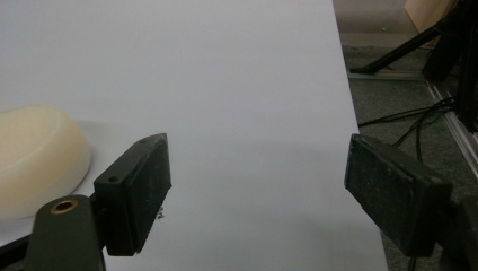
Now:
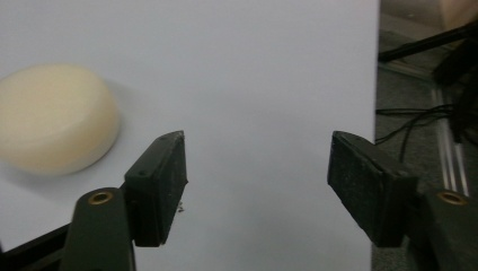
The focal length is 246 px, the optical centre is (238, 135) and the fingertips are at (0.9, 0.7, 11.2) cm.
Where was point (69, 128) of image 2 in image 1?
[28, 159]
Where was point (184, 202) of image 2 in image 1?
[165, 208]
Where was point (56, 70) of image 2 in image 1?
[19, 111]
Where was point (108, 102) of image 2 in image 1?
[73, 132]
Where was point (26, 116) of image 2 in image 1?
out of view
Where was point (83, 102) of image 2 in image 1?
[44, 133]
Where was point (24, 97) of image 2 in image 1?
out of view
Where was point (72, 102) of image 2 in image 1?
[32, 135]
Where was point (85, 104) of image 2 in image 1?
[45, 135]
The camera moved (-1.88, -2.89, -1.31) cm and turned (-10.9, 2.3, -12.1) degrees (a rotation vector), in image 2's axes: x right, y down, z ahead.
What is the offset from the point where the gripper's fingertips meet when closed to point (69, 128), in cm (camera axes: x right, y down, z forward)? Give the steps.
In image 1: (28, 159)
Lens distortion: small
With the camera's turn undone = (28, 159) rotated by (10.9, -2.3, 12.1) degrees = (11, 64)
Parallax in y = 64 - 128 = -64 px
Pixels from centre = 64 - 135 = -71 px
Depth = (focal length · move down - pixels from centre · move ahead) / parallax = (246 · (-2.89) - (-71) · (-1.31)) / (-64) = (-710.94 - 93.01) / (-64) = -803.95 / (-64) = 12.6 cm
Right of the camera = (x - centre x) · depth / focal length = (69 - 238) · 12.6 / 246 = -8.7 cm
Down from the camera = (y - centre y) · depth / focal length = (128 - 135) · 12.6 / 246 = -0.4 cm
Offset = (right, down, depth) - fingertips = (-8.7, -0.4, 12.6) - (0.9, 0.7, 11.2) = (-9.6, -1.1, 1.4) cm
Between the fingers? no
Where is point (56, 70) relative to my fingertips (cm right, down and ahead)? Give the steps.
In image 1: (19, 111)
Lens distortion: small
With the camera's turn undone = (19, 111) rotated by (10.9, -2.3, 12.1) degrees = (3, 9)
Parallax in y = 9 - 70 = -61 px
Pixels from centre = 9 - 135 = -126 px
Depth = (focal length · move down - pixels from centre · move ahead) / parallax = (246 · (-2.89) - (-126) · (-1.31)) / (-61) = (-710.94 - 165.06) / (-61) = -876 / (-61) = 14.4 cm
Right of the camera = (x - centre x) · depth / focal length = (56 - 238) · 14.4 / 246 = -10.7 cm
Down from the camera = (y - centre y) · depth / focal length = (70 - 135) · 14.4 / 246 = -3.8 cm
Offset = (right, down, depth) - fingertips = (-10.7, -3.8, 14.4) - (0.9, 0.7, 11.2) = (-11.6, -4.5, 3.2) cm
Between the fingers? no
